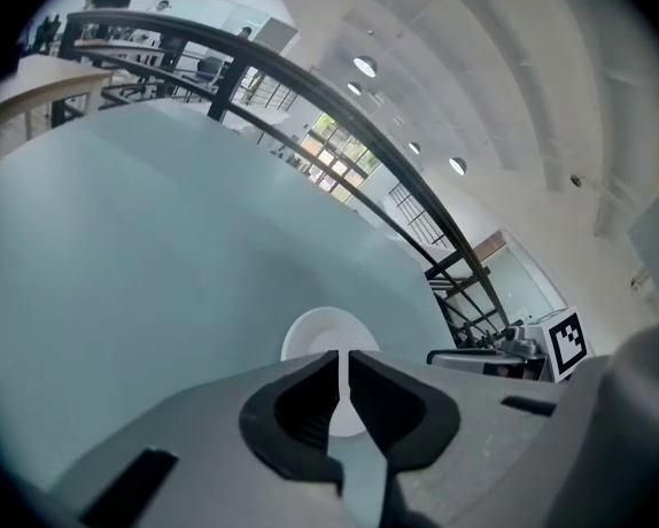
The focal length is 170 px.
Operator: The plates near column 322, row 334 or the surface at column 403, row 208: which one is farther away from the camera? Answer in a sentence.
Robot: From the camera's viewpoint, the farther of the plates near column 322, row 334 and the surface at column 403, row 208 is the surface at column 403, row 208.
Operator: Distance, the surface at column 310, row 346 to the plates near column 322, row 334? Answer in a sentence.
Robot: The distance of the surface at column 310, row 346 from the plates near column 322, row 334 is about 0.03 m.
Operator: What's the depth of the surface at column 493, row 214 in this frame? Answer in a sentence.
Robot: The surface at column 493, row 214 sits 3.46 m from the camera.
Operator: what depth is the surface at column 310, row 346 at
Answer in a sentence.
Robot: The surface at column 310, row 346 is at a depth of 0.20 m.
Operator: If I'm looking through this camera, how far away is the surface at column 428, row 233? Answer in a sentence.
Robot: The surface at column 428, row 233 sits 5.10 m from the camera.
Operator: Give me the direct distance from the surface at column 413, row 191 to the surface at column 434, row 227. Answer in a sentence.
Robot: From the surface at column 413, row 191 to the surface at column 434, row 227 it is 5.30 m.
Operator: Straight-line distance, the surface at column 308, row 167 to the surface at column 493, row 214? Answer in a sentence.
Robot: distance from the surface at column 308, row 167 to the surface at column 493, row 214 is roughly 7.36 m
Operator: What's the distance to the surface at column 434, row 227 from the camera position? Answer in a sentence.
Robot: Measured from the camera, the surface at column 434, row 227 is 4.98 m away.
